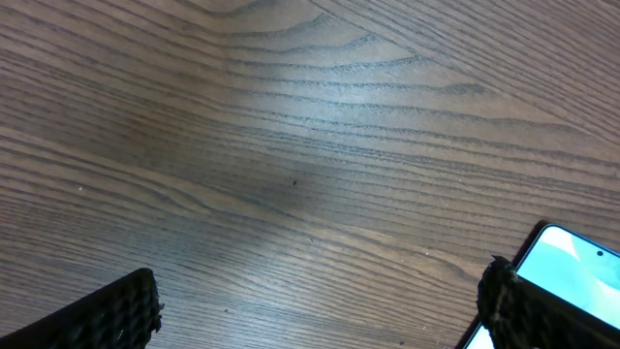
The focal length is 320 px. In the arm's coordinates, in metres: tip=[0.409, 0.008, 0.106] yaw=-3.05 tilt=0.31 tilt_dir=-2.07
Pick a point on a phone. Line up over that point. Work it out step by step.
Phone: at (563, 262)
Spot straight below the gripper: (279, 193)
Gap right in the image ~ 0.219 m
Gap up in the image ~ -0.060 m
Image right, in the arm's axes = (cos(yaw), sin(yaw)) = (cos(-3.05), sin(-3.05)) = (-0.996, -0.091)
Image up, in the arm's axes = (-sin(yaw), cos(yaw)) = (0.091, -0.996)
Move = gap right * image right + gap up * image up = 0.219 * (-0.996, -0.091) + (-0.060) * (0.091, -0.996) = (-0.224, 0.040) m
New position = tip + move = (0.409, 0.008) + (-0.224, 0.040) = (0.185, 0.048) m
Length of the move = sqrt((-0.224)**2 + 0.040**2) = 0.228 m
Already lined up (within 0.02 m)? 0.228 >= 0.02, so no
